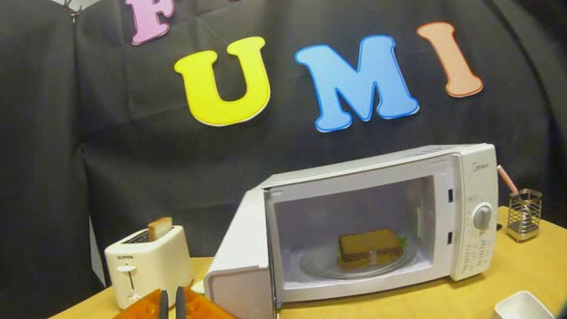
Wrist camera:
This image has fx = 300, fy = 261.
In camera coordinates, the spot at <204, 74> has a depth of 36.2 inches.
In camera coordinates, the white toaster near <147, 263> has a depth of 18.5 inches.
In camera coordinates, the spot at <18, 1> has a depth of 25.5 inches.
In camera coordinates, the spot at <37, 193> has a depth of 27.2 inches.
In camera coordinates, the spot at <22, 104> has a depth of 26.6 inches.
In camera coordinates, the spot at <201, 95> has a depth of 36.2 inches.
